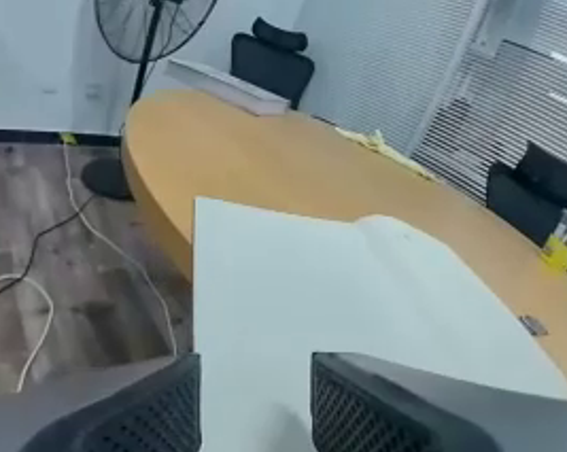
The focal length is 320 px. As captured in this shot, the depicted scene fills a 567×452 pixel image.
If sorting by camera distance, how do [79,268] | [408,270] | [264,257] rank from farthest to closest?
1. [79,268]
2. [408,270]
3. [264,257]

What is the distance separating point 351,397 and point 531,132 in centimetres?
157.5

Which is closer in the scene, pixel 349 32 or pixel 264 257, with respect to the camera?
pixel 264 257

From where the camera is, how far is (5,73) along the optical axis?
1.184 m

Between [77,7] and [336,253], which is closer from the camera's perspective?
[336,253]

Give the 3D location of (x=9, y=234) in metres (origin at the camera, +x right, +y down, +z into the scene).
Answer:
(-0.998, 0.051, 0.941)

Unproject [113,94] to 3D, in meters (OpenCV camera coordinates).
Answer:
(-0.999, -0.770, 1.632)

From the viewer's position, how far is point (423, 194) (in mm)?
628

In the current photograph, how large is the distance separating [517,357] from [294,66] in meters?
1.837

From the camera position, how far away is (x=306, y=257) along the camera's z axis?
18.4 centimetres

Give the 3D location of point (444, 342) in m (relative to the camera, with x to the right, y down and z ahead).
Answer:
(0.090, 0.066, 0.166)

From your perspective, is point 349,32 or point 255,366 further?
point 349,32

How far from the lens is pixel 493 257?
444mm

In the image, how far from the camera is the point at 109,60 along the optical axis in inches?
59.02

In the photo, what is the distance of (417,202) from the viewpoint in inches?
20.90

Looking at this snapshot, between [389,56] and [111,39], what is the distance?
1.357 metres

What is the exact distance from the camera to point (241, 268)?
0.177 m

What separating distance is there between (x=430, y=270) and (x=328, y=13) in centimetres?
196.8

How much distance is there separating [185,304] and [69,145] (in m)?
1.324

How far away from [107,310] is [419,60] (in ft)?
5.631

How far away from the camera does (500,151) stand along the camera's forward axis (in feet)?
4.169

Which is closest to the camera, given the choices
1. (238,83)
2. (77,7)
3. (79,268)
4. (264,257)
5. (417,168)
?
(264,257)

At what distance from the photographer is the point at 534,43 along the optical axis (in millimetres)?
1081
